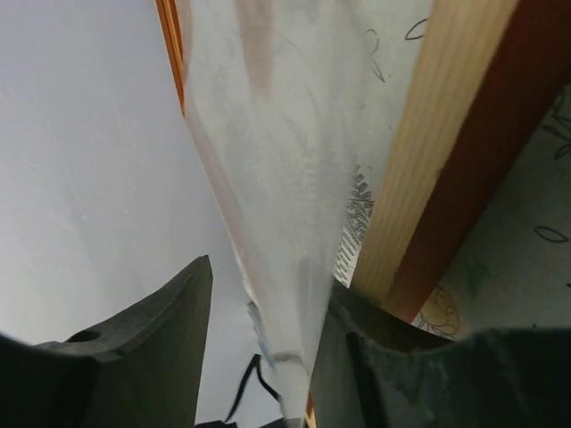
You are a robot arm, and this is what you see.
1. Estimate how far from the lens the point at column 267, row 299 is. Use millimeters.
Approximately 439 mm.
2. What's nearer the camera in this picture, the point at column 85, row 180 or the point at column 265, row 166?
Pretty sure it's the point at column 265, row 166.
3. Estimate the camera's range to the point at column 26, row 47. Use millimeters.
549 mm, roughly.
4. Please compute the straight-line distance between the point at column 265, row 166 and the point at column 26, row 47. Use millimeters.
Straight line: 522 mm.
